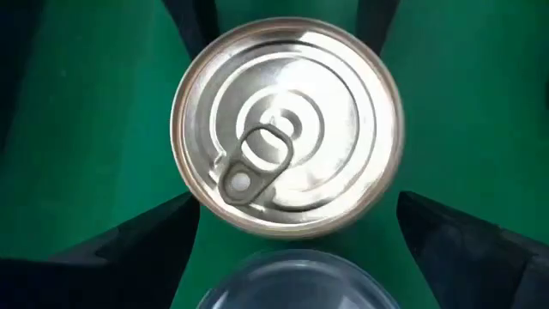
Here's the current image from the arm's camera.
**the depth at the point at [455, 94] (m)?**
0.144

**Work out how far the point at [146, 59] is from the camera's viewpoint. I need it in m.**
0.153

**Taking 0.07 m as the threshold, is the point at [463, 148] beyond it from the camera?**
yes

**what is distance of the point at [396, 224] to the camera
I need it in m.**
0.132

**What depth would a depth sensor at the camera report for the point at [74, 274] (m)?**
0.048

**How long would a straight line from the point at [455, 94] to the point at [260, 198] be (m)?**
0.120

